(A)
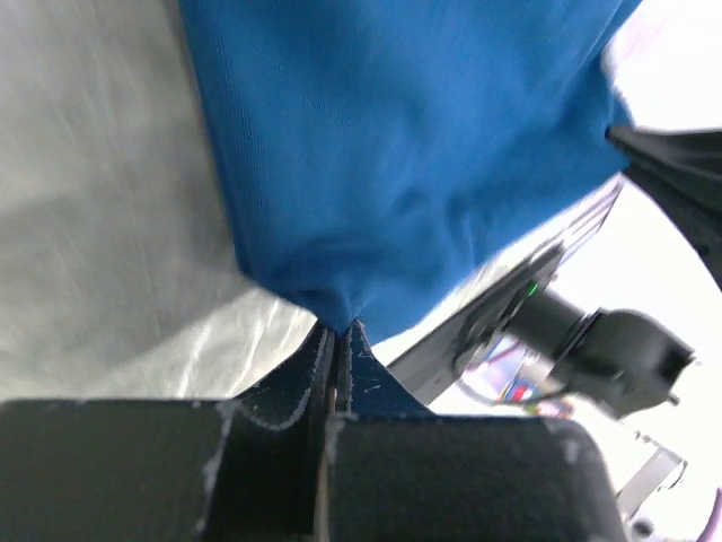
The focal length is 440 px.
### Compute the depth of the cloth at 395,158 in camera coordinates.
Around 17.2 cm

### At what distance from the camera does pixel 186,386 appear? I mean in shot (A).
Around 16.0 cm

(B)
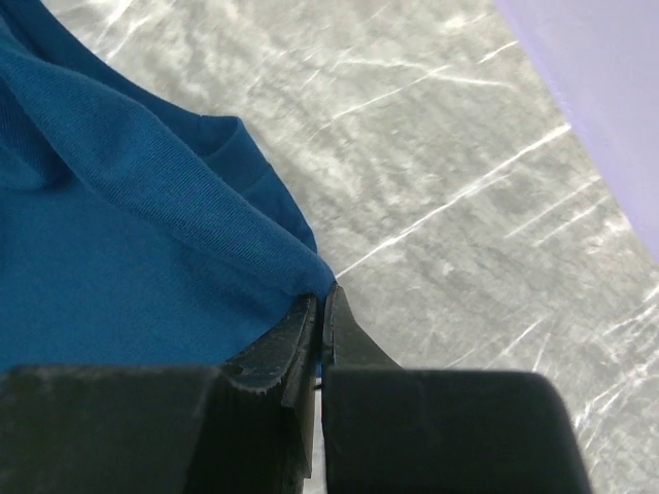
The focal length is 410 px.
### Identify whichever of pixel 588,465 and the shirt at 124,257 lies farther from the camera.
Pixel 588,465

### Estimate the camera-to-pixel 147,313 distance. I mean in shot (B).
Around 18.6 cm

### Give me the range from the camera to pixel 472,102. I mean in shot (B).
Around 24.5 cm

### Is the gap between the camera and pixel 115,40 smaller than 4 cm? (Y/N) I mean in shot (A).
N

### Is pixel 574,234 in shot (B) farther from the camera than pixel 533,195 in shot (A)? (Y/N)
Y

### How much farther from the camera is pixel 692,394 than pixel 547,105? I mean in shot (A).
Around 10.5 cm

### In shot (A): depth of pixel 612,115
Around 26.5 cm

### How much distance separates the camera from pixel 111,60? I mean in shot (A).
Around 8.9 cm

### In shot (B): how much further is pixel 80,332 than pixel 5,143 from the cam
Around 3.0 cm

